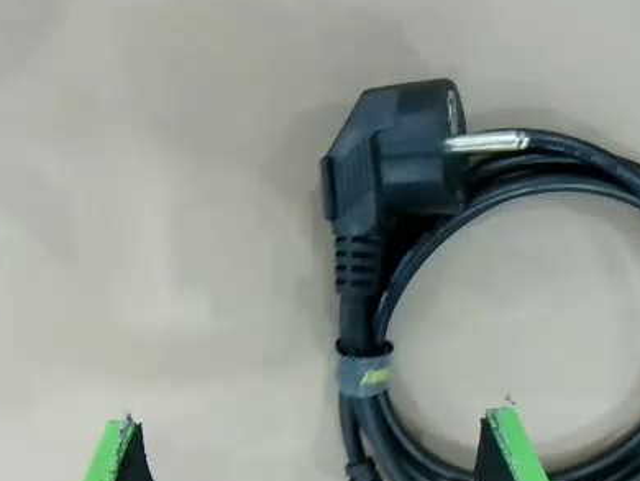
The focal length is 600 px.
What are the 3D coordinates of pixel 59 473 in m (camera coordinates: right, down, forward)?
(-0.107, 0.095, 0.215)

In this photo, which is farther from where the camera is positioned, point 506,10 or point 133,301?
point 133,301

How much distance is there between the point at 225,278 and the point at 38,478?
0.410 ft

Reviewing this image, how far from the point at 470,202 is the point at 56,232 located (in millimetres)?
136

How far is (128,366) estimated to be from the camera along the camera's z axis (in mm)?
202

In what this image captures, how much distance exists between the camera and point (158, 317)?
0.197 metres

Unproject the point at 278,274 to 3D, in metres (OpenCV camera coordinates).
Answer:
(-0.014, 0.011, 0.193)

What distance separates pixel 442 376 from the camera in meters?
0.203

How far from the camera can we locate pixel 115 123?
0.590ft

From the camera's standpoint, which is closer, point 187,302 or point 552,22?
point 552,22

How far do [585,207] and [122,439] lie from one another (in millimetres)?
159

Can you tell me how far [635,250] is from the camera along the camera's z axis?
191mm

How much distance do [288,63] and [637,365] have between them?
0.169 metres

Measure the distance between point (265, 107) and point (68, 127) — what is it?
0.065 m

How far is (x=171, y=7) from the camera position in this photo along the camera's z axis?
0.171 metres

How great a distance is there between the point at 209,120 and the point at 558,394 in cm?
15.8

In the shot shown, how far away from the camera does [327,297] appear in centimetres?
19.5

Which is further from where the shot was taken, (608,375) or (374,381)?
(608,375)

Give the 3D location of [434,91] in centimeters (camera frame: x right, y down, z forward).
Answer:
(3.1, -4.1, 15.6)

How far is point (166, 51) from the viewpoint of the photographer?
17.4cm

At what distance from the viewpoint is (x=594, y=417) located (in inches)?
8.24
